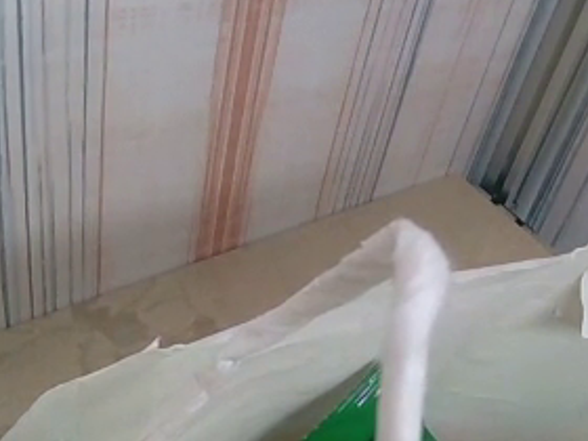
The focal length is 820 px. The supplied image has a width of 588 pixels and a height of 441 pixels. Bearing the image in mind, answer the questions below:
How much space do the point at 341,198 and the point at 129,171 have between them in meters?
0.195

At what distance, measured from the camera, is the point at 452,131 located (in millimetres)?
653

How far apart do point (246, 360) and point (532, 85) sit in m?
0.540

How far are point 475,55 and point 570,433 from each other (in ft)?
1.222

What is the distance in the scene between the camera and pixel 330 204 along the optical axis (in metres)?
0.610

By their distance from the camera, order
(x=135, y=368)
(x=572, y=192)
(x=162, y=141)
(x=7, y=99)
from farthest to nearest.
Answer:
(x=572, y=192) → (x=162, y=141) → (x=7, y=99) → (x=135, y=368)

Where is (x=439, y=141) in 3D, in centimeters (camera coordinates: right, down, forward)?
(11.8, -6.3, 65.3)

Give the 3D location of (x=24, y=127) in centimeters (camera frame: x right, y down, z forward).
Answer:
(-12.8, -4.4, 41.0)

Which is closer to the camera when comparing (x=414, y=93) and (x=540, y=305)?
(x=540, y=305)

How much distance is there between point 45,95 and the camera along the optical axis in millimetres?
406

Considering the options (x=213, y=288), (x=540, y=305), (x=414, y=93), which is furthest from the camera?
(x=414, y=93)

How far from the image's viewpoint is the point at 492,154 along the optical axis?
0.699 m

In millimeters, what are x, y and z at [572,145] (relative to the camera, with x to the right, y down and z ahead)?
(232, -62, 668)

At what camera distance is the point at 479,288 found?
0.714 ft

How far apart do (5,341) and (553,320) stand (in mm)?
331

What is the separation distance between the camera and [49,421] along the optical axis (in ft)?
0.496

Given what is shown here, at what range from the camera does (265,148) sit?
0.528 meters

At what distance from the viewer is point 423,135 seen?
0.631m

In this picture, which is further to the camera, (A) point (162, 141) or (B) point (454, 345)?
(A) point (162, 141)

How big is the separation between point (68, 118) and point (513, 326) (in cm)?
26.0

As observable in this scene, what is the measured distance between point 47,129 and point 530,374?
0.872 ft

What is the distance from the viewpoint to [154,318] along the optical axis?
1.667ft

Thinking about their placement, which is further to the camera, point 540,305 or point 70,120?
point 70,120
